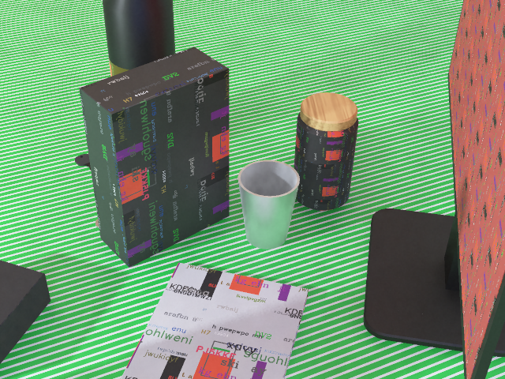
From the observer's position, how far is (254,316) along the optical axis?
825 mm

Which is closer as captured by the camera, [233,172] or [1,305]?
[1,305]

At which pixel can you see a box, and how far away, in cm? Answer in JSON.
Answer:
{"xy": [158, 151], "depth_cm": 83.0}

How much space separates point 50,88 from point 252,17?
0.428 metres

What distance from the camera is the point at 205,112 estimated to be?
84.7cm

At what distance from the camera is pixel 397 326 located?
81.7 cm

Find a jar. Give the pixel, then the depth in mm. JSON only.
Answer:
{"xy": [325, 150], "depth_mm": 917}

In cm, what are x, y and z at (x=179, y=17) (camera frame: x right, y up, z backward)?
(-14.0, 32.8, -142.8)

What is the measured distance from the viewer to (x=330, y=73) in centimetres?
127.0

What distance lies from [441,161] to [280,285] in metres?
0.356

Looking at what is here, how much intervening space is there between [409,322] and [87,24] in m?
0.879

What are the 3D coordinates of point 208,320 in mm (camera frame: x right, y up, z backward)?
(-48, -143, -819)

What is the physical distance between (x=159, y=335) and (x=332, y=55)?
0.696 m

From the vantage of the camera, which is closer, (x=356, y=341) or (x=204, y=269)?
(x=356, y=341)

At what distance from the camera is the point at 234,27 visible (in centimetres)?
140.1

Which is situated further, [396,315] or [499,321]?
[396,315]

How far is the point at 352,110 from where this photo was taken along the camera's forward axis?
36.05 inches

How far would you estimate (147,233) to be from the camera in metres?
0.885

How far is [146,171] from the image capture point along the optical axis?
832 mm
